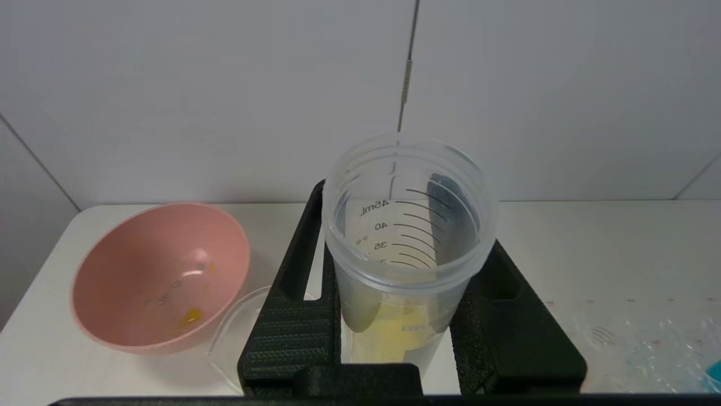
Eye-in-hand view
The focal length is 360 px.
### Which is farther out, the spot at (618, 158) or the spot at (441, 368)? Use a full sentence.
Checking the spot at (618, 158) against the spot at (441, 368), the farther from the camera turns out to be the spot at (618, 158).

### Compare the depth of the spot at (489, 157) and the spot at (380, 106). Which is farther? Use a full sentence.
Comparing the spot at (380, 106) and the spot at (489, 157), the more distant object is the spot at (489, 157).

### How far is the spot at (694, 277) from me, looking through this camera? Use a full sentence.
Along the camera's viewing axis, the spot at (694, 277) is 0.420 meters out.

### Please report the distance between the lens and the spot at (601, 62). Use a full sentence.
In this image, the depth of the spot at (601, 62) is roughly 0.339 meters.

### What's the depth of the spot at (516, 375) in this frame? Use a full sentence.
The spot at (516, 375) appears at a camera distance of 0.063 meters.

